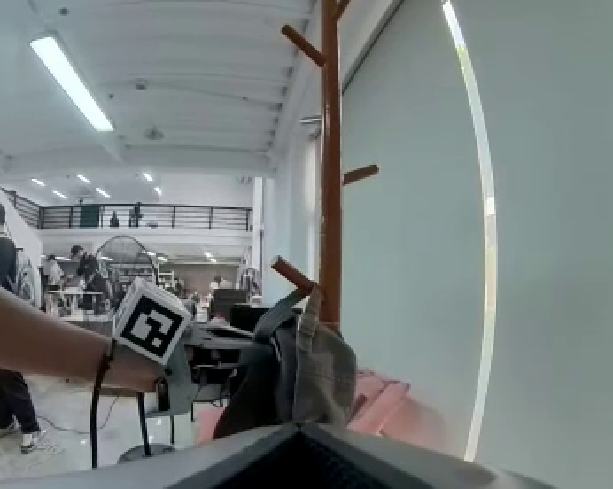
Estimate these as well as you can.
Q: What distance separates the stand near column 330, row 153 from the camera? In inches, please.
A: about 15.8 inches
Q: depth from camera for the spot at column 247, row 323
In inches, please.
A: about 56.8 inches
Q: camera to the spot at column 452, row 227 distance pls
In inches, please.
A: about 32.9 inches
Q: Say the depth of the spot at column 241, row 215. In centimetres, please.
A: about 424.4 centimetres
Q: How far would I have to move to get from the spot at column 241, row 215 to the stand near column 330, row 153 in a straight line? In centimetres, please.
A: about 399.9 centimetres
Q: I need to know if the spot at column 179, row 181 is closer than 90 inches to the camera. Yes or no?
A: no
